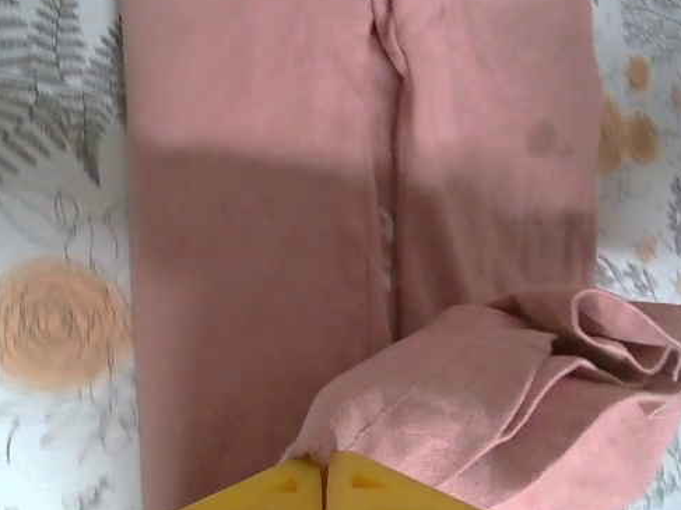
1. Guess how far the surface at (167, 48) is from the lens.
18.2 cm.
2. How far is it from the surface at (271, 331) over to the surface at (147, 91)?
9.1 cm.
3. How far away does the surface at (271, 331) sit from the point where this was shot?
19.2 cm.
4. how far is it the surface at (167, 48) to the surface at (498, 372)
14.6 cm.
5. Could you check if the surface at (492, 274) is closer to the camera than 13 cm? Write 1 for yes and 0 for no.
0
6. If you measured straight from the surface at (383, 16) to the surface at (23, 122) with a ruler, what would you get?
13.9 cm.
